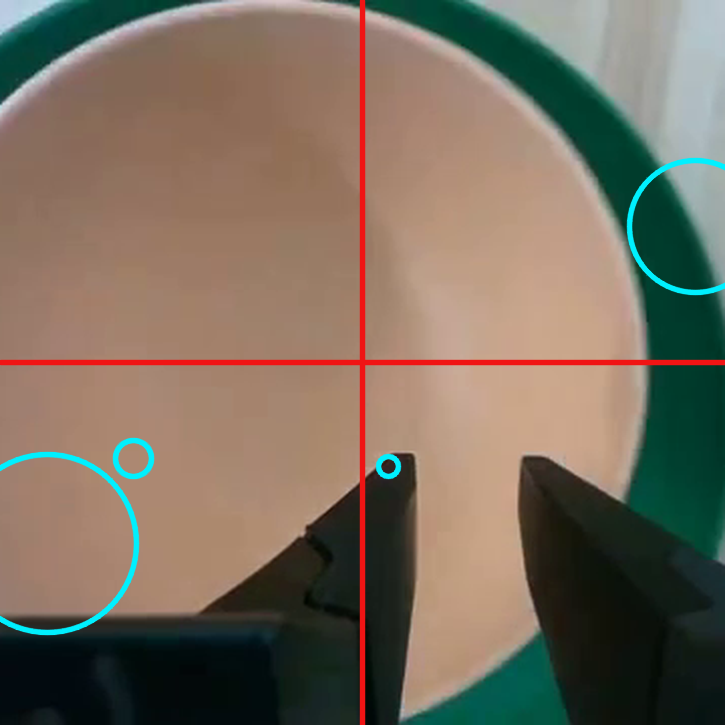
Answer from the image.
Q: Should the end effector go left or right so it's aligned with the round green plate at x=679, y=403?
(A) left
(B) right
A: B
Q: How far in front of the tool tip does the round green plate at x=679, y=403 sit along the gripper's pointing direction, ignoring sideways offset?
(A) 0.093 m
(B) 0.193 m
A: A
